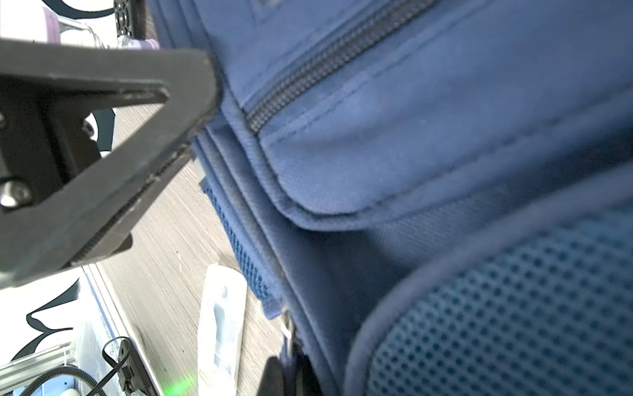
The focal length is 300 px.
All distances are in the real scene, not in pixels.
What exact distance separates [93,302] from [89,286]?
0.027 meters

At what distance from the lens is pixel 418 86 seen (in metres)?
0.062

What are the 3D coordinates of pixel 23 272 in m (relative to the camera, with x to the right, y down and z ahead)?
(-0.078, 0.019, 0.074)

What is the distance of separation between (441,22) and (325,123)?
0.029 metres

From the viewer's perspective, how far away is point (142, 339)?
388 millimetres

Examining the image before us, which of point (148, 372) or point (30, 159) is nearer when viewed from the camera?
point (30, 159)

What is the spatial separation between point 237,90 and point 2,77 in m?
0.063

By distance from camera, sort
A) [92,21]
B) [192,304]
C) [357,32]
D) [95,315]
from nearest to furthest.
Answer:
[357,32]
[192,304]
[92,21]
[95,315]

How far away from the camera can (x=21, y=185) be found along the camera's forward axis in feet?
0.260

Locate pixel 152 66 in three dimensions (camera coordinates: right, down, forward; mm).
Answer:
(-43, -32, 76)

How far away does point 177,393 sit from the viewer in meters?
0.339

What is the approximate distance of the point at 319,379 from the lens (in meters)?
0.080

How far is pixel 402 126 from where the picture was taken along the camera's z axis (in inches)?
2.52

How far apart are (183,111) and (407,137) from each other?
0.055 metres

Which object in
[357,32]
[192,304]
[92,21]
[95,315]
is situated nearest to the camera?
[357,32]

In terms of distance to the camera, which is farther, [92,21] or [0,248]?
[92,21]

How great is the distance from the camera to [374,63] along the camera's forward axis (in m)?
0.065

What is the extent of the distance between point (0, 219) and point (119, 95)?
4.4 centimetres

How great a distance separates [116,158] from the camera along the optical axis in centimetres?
7.8

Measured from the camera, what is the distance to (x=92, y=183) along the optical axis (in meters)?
0.077

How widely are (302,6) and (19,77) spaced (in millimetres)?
78

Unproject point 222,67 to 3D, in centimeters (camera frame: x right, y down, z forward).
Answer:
(-2.6, -3.3, 8.0)
